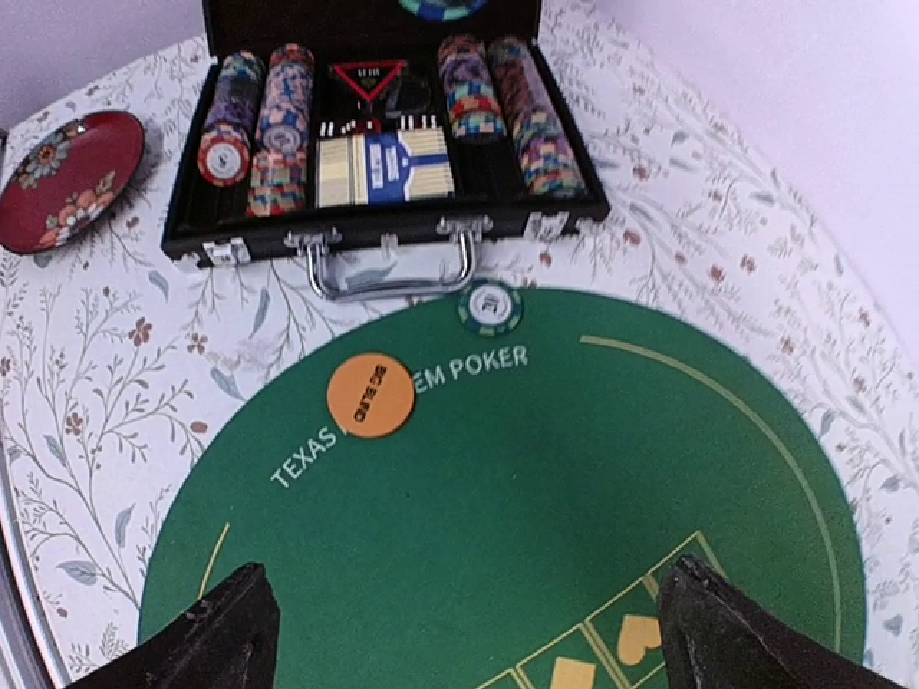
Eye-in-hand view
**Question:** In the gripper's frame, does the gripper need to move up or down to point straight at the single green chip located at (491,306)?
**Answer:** down

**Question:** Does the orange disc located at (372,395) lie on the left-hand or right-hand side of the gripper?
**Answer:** left

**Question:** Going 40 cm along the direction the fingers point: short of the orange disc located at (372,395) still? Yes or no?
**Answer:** No

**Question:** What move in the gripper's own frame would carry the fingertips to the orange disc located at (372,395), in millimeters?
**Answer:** 50 left, 55 down and 170 forward

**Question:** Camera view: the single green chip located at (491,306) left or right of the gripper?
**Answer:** right

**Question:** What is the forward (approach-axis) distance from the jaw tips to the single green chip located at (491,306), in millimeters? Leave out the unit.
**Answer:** 219

